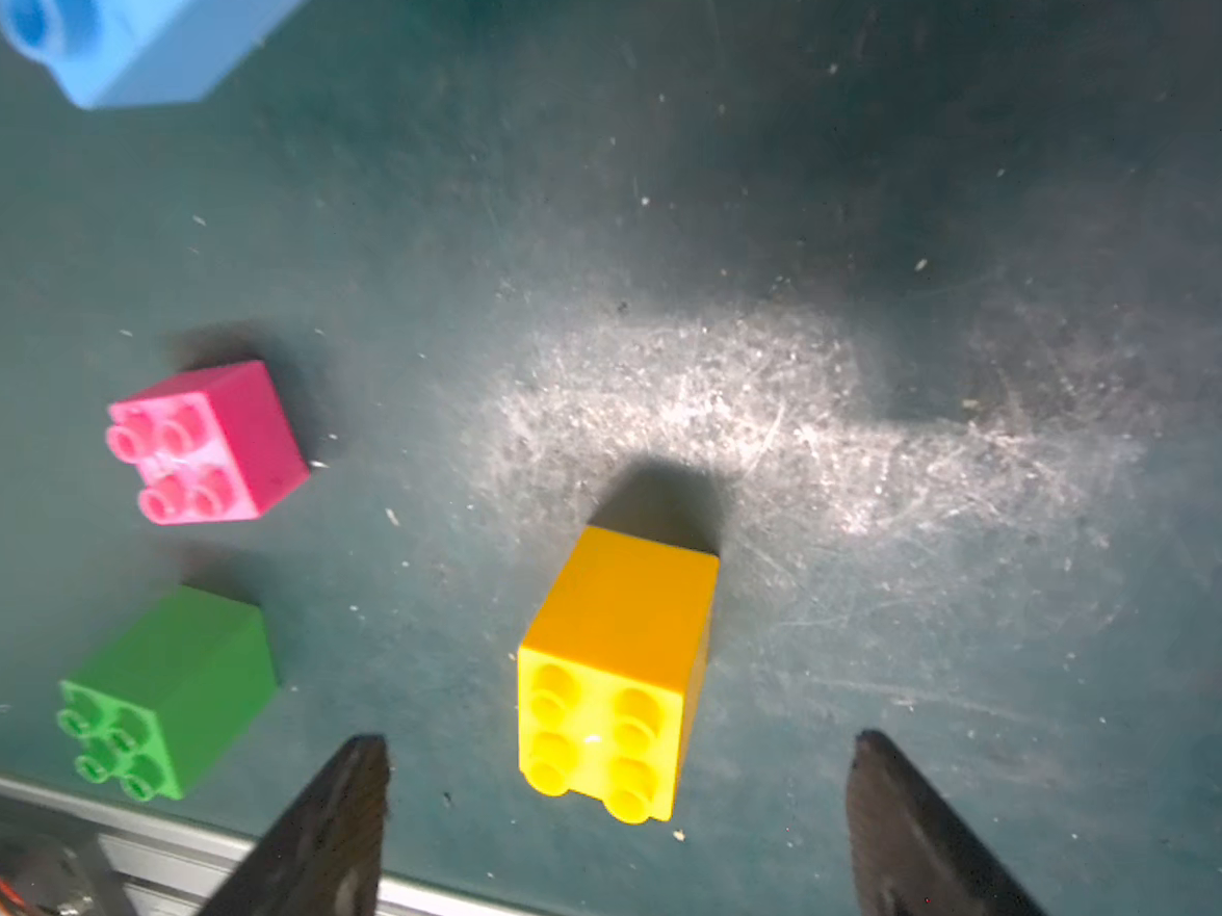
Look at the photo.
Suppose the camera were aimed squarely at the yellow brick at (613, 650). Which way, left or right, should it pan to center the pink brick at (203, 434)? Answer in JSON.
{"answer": "left"}

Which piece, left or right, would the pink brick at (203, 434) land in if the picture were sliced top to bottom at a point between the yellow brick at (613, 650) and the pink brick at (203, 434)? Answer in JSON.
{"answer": "left"}

